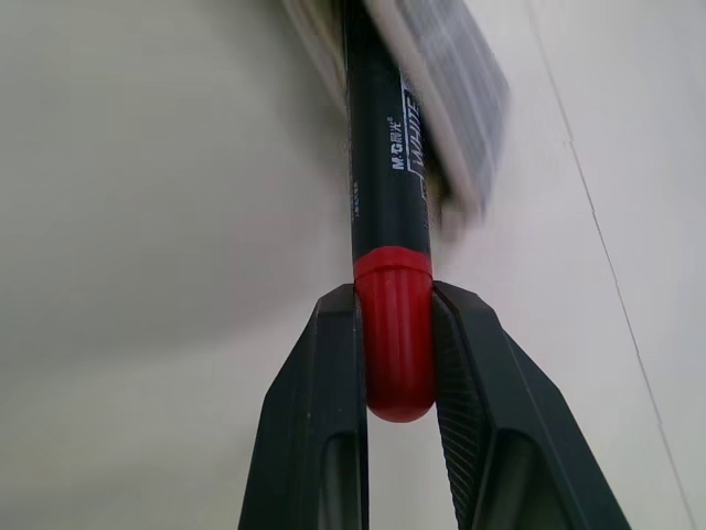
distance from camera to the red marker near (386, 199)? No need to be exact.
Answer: approx. 100 mm
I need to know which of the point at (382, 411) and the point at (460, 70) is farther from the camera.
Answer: the point at (460, 70)
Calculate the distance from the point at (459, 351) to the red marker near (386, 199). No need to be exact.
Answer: approx. 43 mm
